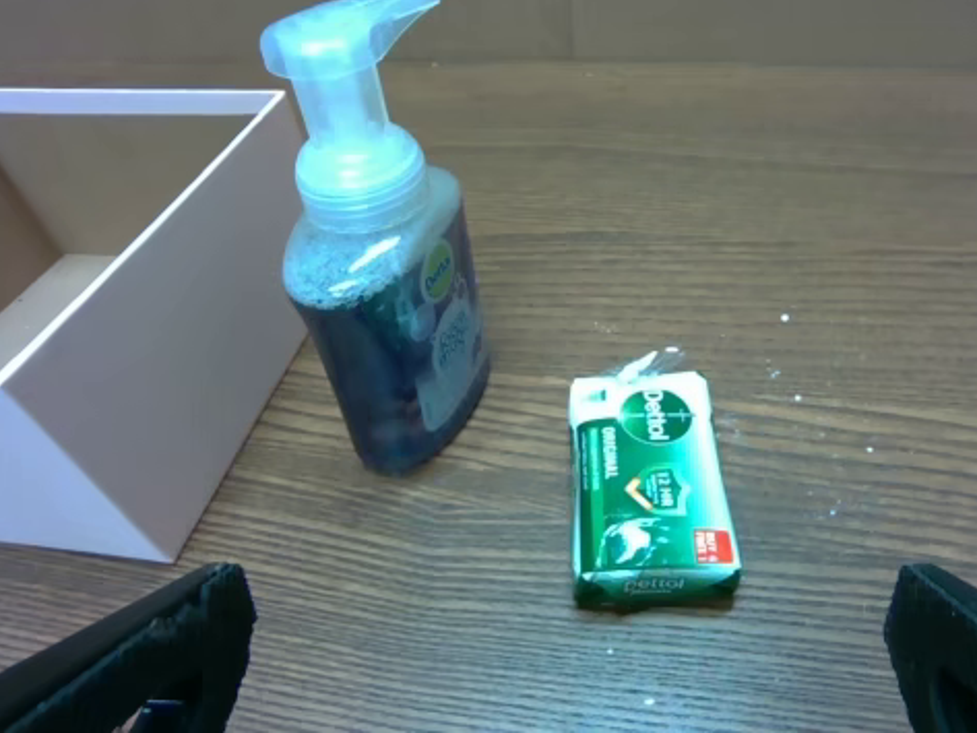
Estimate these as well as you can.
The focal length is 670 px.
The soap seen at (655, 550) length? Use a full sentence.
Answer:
Judging from the image, the soap seen at (655, 550) is about 87 mm long.
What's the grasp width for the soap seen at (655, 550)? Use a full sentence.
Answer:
The soap seen at (655, 550) measures 51 mm across.
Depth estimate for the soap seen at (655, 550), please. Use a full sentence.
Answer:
The z-distance from the camera to the soap seen at (655, 550) is 220 mm.
